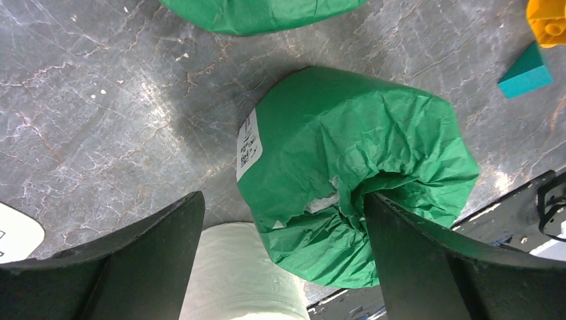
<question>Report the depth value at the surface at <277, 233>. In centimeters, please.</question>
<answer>Around 13.6 centimeters.</answer>
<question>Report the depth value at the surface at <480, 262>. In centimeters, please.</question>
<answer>Around 6.1 centimeters.</answer>
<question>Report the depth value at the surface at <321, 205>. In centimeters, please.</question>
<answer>Around 12.6 centimeters.</answer>
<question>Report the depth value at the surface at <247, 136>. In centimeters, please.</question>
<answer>Around 18.0 centimeters.</answer>
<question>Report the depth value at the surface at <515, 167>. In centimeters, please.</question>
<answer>Around 32.4 centimeters.</answer>
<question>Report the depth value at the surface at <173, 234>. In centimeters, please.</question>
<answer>Around 10.7 centimeters.</answer>
